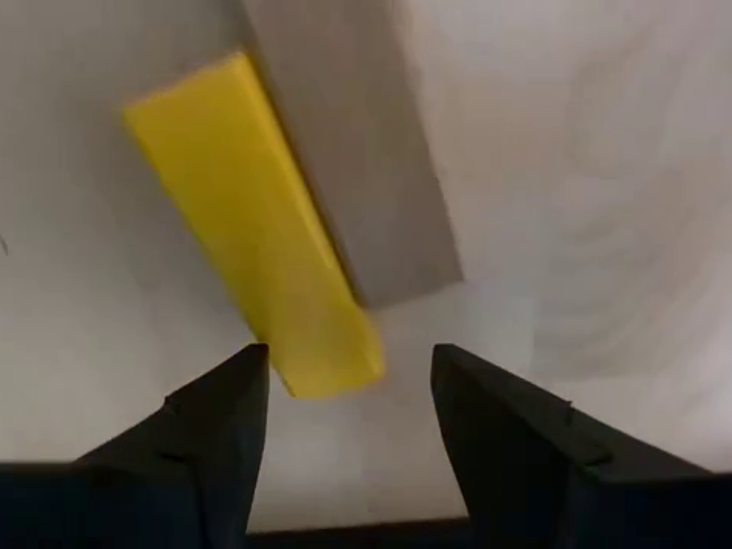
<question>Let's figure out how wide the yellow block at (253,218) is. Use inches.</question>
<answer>I'd put it at 0.8 in.</answer>
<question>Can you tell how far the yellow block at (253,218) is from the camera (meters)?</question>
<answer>I'd estimate 0.087 m.</answer>
